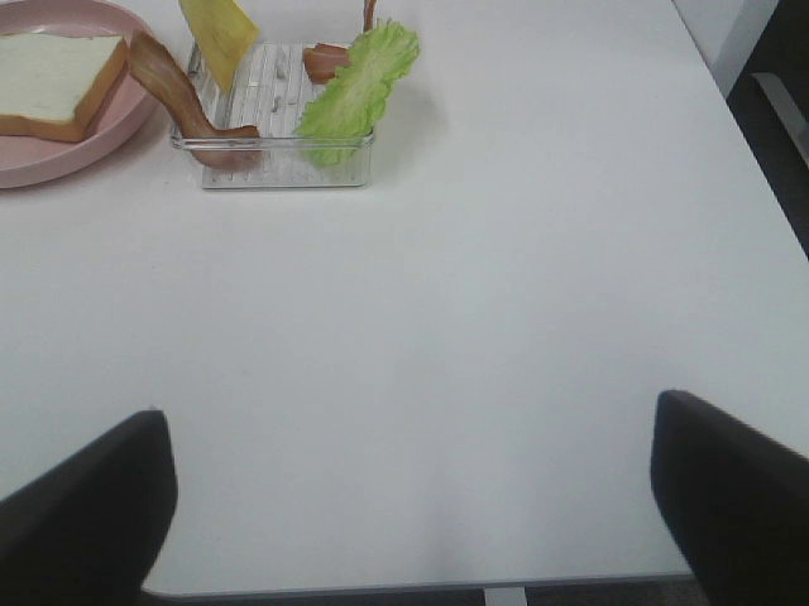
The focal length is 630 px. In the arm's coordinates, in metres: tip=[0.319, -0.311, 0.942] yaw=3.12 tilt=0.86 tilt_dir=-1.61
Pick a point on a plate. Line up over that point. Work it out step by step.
Plate: at (32, 160)
Where the gripper would land: (386, 555)
Offset right in the picture ≈ -0.250 m
Offset up in the picture ≈ 0.262 m
Picture right, in the arm's axes = (cos(yaw), sin(yaw)) = (cos(3.12), sin(3.12)) = (-1.000, 0.022)
Picture up, in the arm's axes = (-sin(yaw), cos(yaw)) = (-0.022, -1.000)
Move = offset right · picture right + offset up · picture up = -0.250 · (-1.000, 0.022) + 0.262 · (-0.022, -1.000) = (0.244, -0.268) m
Target = tip + move = (0.319, -0.311) + (0.244, -0.268) = (0.563, -0.579) m
Length of the move = √(0.244² + (-0.268)²) = 0.362 m
Lined up before moving (within 0.02 m)? 0.362 ≥ 0.02, so no
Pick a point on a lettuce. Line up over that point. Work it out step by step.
Lettuce: at (383, 53)
Where the gripper would land: (386, 555)
Offset right in the picture ≈ -0.004 m
Offset up in the picture ≈ 0.313 m
Picture right, in the arm's axes = (cos(yaw), sin(yaw)) = (cos(3.12), sin(3.12)) = (-1.000, 0.022)
Picture up, in the arm's axes = (-sin(yaw), cos(yaw)) = (-0.022, -1.000)
Move = offset right · picture right + offset up · picture up = -0.004 · (-1.000, 0.022) + 0.313 · (-0.022, -1.000) = (-0.003, -0.313) m
Target = tip + move = (0.319, -0.311) + (-0.003, -0.313) = (0.316, -0.624) m
Length of the move = √((-0.003)² + (-0.313)²) = 0.313 m
Lined up before moving (within 0.02 m)? 0.313 ≥ 0.02, so no
